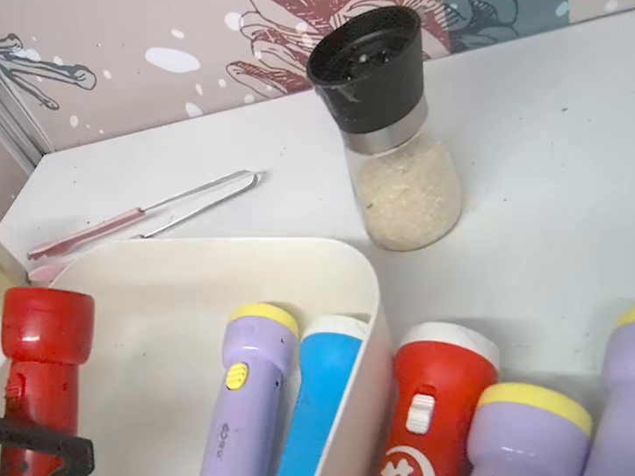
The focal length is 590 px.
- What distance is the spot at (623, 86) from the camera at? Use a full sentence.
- The spot at (623, 86) has a depth from the camera of 46.0 cm.
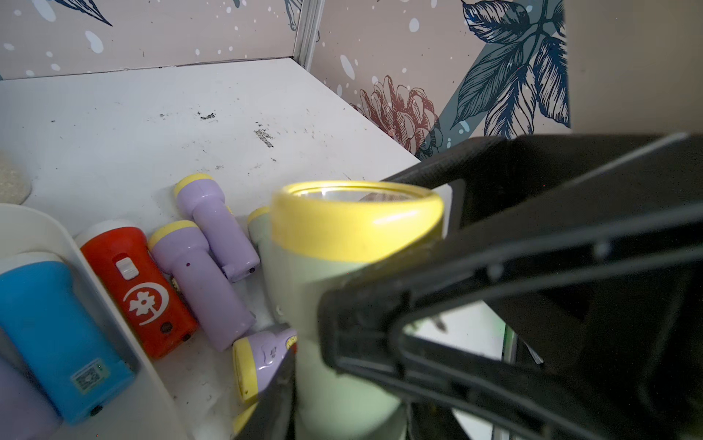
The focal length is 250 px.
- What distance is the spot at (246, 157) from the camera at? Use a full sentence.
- The spot at (246, 157) has a depth from the camera of 38.8 cm.
